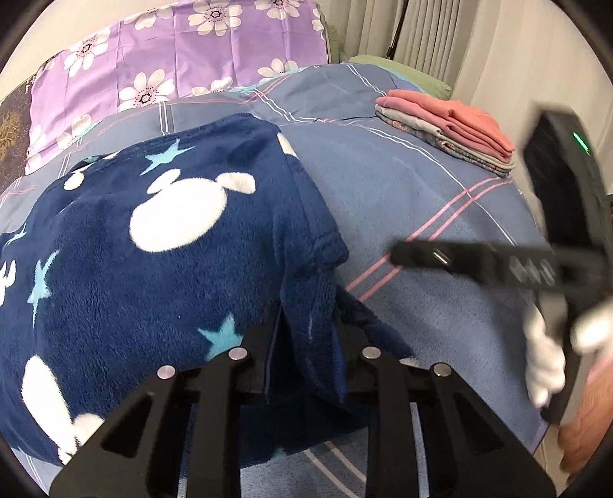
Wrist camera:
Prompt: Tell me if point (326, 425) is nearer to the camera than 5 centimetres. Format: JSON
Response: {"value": false}

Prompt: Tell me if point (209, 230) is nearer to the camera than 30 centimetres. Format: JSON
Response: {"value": true}

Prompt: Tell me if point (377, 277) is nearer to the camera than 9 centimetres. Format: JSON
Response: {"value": false}

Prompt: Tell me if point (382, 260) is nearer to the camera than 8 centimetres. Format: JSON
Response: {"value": false}

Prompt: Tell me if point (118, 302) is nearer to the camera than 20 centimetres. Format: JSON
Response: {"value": true}

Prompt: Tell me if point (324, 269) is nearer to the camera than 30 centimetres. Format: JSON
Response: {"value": true}

